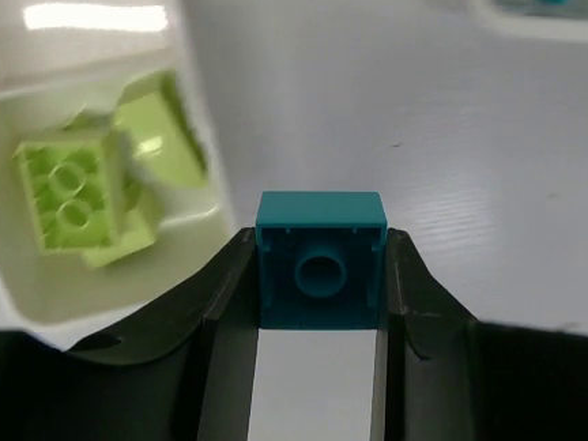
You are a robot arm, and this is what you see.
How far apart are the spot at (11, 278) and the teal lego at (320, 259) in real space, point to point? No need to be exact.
about 16 centimeters
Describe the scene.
A black gripper holds a teal toy brick above a pale grey surface. On the left is a whitish bin with lime green bricks in it, and part of another light container with something teal inside shows at the top right. The background is blurry.
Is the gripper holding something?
Yes, the gripper has a toy brick between its fingers.
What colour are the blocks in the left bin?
The blocks in the left bin are lime green.
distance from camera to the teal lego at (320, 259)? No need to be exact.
about 12 centimeters
